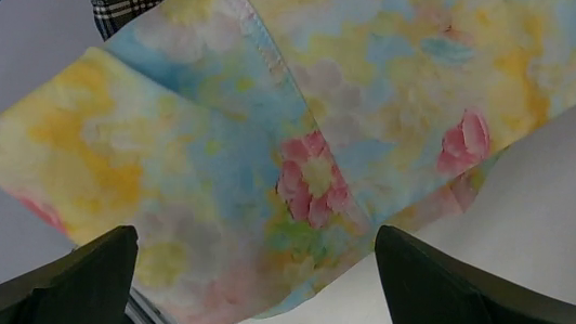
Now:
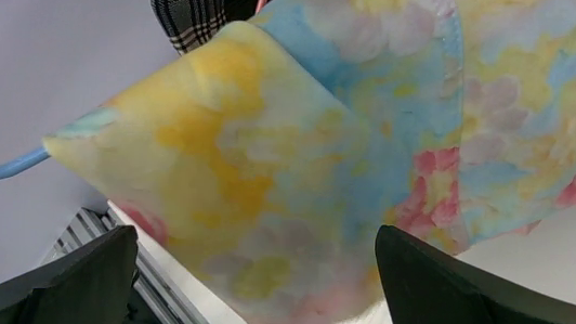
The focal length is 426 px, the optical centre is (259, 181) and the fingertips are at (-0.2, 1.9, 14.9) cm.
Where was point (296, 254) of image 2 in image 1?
[186, 238]
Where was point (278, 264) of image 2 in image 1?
[173, 251]
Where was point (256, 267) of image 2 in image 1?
[150, 253]
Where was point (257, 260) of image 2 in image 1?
[150, 246]
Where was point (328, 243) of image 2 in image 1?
[211, 224]
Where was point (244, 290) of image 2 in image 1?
[146, 277]
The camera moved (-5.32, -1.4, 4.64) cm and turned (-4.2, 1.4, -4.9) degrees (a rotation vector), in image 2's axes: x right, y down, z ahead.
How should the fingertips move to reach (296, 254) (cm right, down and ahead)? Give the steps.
Match in image 1: (186, 238)
Lens distortion: small
With the camera's turn undone = (186, 238) rotated by (4.2, -1.4, 4.9) degrees = (172, 200)
Parallax in x = 172 - 296 = -124 px
Pixels from centre = 172 - 259 = -87 px
Depth = (focal length * move right - pixels from centre * move ahead) / parallax = (426 * (-5.32) - (-87) * 4.64) / (-124) = (-2266.32 - (-403.68)) / (-124) = -1862.64 / (-124) = 15.0 cm
Right of the camera = (x - centre x) * depth / focal length = (296 - 259) * 15.0 / 426 = 1.3 cm
Down from the camera = (y - centre y) * depth / focal length = (254 - 181) * 15.0 / 426 = 2.6 cm
Offset = (right, down, depth) - fingertips = (1.3, 2.6, 15.0) - (-0.2, 1.9, 14.9) = (1.5, 0.7, 0.1) cm
Would the fingertips close on that exact spot? yes
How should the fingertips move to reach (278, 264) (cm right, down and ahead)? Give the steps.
Match in image 1: (173, 251)
Lens distortion: small
With the camera's turn undone = (173, 251) rotated by (4.2, -1.4, 4.9) degrees = (159, 212)
Parallax in x = 159 - 278 = -119 px
Pixels from centre = 159 - 259 = -100 px
Depth = (focal length * move right - pixels from centre * move ahead) / parallax = (426 * (-5.32) - (-100) * 4.64) / (-119) = (-2266.32 - (-464)) / (-119) = -1802.32 / (-119) = 15.1 cm
Right of the camera = (x - centre x) * depth / focal length = (278 - 259) * 15.1 / 426 = 0.7 cm
Down from the camera = (y - centre y) * depth / focal length = (264 - 181) * 15.1 / 426 = 2.9 cm
Offset = (right, down, depth) - fingertips = (0.7, 2.9, 15.1) - (-0.2, 1.9, 14.9) = (0.9, 1.0, 0.2) cm
Would the fingertips close on that exact spot? yes
